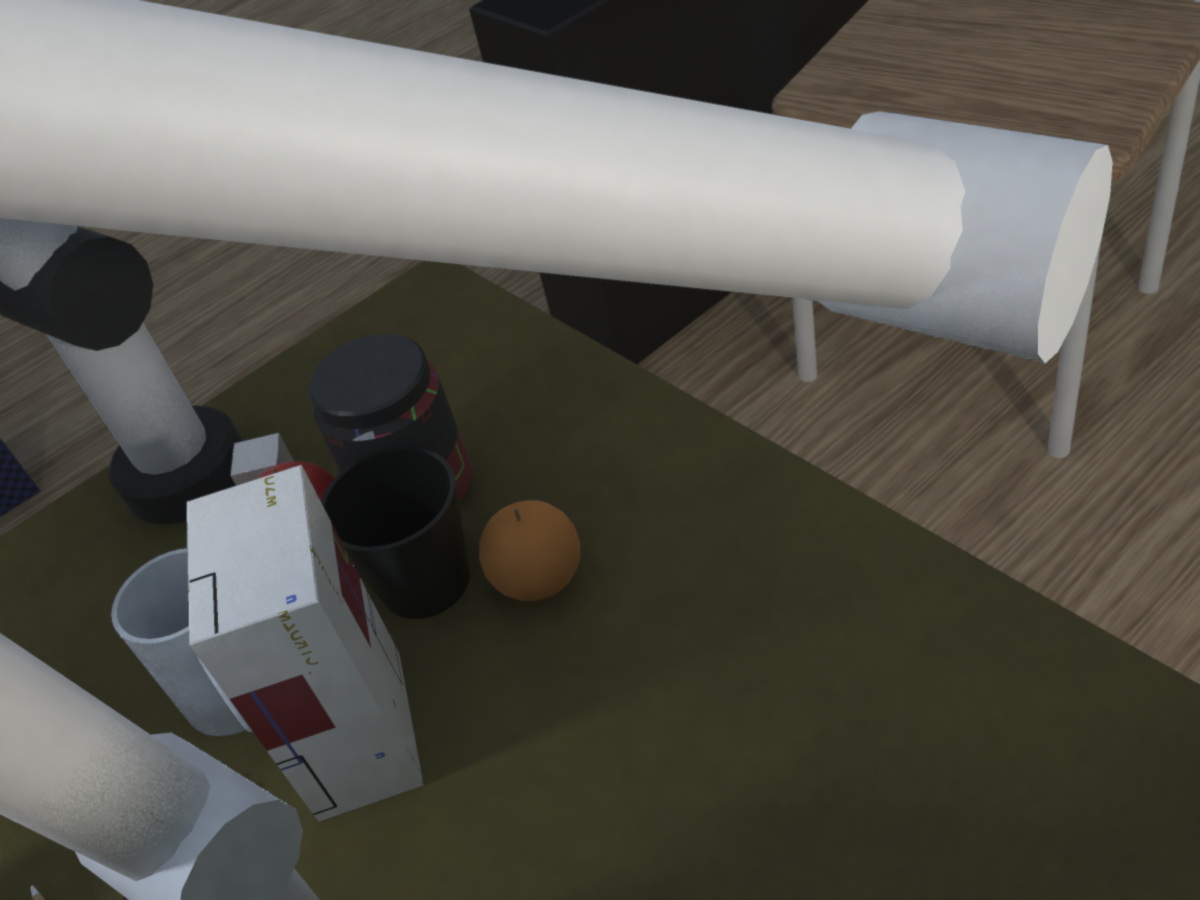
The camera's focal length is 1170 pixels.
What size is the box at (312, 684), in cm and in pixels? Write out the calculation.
Actual size ≈ 19.1 cm
Opposite edges: (214, 493), (373, 801)
Size in the image = sqrt((373 - 214)^2 + (801 - 493)^2) = 347 px
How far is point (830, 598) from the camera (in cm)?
68.4
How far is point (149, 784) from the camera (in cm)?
38.8
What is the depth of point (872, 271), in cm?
28.7
